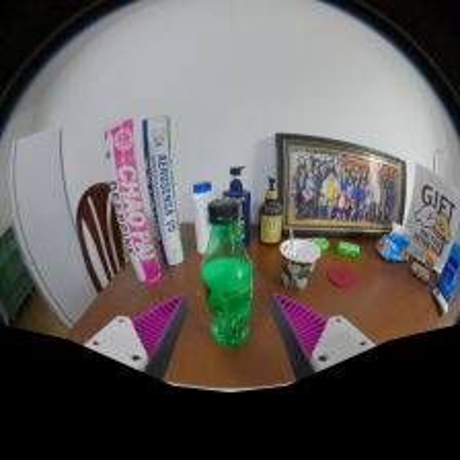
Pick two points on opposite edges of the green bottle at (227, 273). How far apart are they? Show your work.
Physical size ~ 5.7 cm
Opposite edges: (202, 273), (251, 273)
Apparent size = 251 - 202 = 49 px
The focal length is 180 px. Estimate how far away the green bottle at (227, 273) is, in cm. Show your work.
Distance = focal length * physical size / apparent size = 180 * 5.7 / 49 = 20.9 cm
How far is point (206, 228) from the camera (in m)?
0.511
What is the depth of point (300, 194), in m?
0.569
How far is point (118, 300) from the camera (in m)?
0.350
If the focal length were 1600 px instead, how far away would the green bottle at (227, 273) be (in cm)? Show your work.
Distance = focal length * physical size / apparent size = 1600 * 5.7 / 49 = 186.1 cm
